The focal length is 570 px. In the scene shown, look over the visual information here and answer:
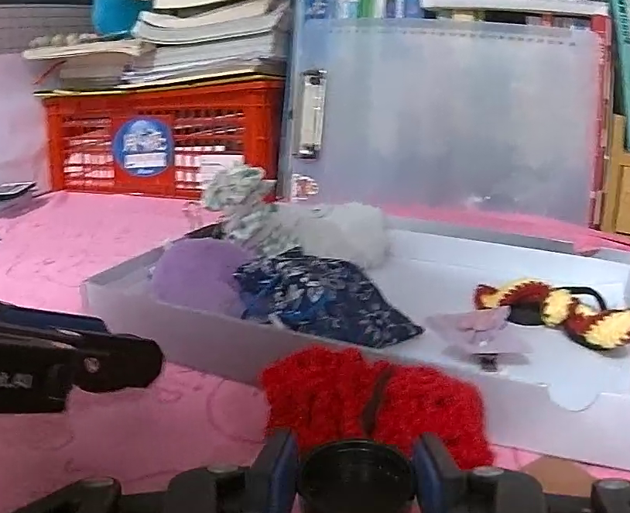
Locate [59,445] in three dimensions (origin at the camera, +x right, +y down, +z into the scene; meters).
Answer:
(-0.112, 0.080, 0.224)

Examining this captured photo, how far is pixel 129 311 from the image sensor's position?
0.978ft

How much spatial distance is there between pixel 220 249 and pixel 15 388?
229mm

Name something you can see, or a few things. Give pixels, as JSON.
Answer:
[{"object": "brown card", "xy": [555, 475]}]

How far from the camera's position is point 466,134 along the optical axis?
579 millimetres

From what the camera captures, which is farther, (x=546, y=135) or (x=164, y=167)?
(x=164, y=167)

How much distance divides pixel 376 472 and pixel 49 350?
9.0 centimetres

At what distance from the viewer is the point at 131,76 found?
69.1cm

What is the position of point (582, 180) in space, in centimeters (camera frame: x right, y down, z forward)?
(26.5, -8.0, 53.1)

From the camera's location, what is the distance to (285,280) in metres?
0.313

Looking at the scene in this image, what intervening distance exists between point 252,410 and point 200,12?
0.545 metres

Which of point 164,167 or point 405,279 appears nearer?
point 405,279

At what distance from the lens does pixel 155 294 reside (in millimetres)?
335

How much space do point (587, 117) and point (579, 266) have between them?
0.205m

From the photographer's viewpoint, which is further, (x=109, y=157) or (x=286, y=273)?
(x=109, y=157)

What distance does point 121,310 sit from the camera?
30.2 centimetres

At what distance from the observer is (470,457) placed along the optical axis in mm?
181

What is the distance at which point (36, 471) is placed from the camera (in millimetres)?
206
